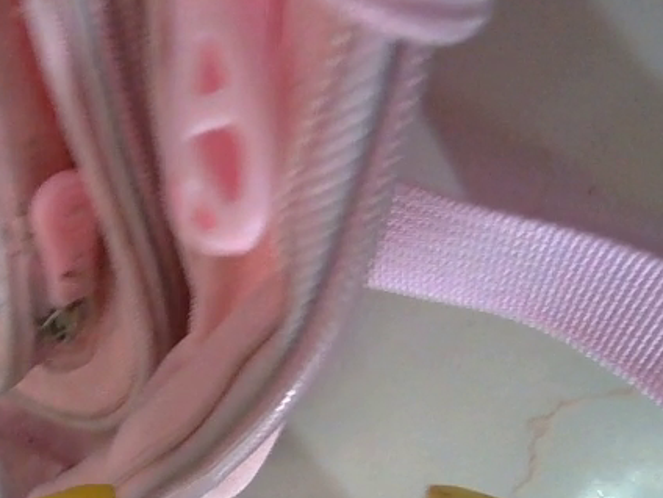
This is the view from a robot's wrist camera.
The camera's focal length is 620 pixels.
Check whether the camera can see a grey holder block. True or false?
false
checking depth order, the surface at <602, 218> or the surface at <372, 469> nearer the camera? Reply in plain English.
The surface at <602, 218> is nearer.
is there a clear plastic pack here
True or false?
false
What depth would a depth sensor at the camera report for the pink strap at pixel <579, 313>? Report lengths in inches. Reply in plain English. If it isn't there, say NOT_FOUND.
I'd say 4.3 inches.
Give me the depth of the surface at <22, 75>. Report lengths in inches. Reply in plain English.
Around 3.9 inches.
